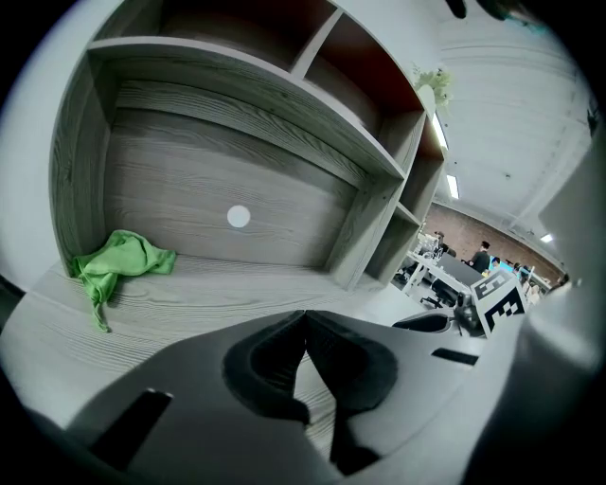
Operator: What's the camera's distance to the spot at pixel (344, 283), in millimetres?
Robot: Somewhere near 403mm.
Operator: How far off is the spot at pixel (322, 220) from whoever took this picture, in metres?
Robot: That's 0.396m.
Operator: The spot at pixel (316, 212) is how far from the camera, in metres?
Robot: 0.378m, roughly.
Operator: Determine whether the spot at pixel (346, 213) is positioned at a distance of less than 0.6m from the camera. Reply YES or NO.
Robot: YES.
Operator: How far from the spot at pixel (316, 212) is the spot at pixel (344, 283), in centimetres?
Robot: Roughly 21.9cm.
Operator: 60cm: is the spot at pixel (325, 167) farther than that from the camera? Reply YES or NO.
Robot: NO.
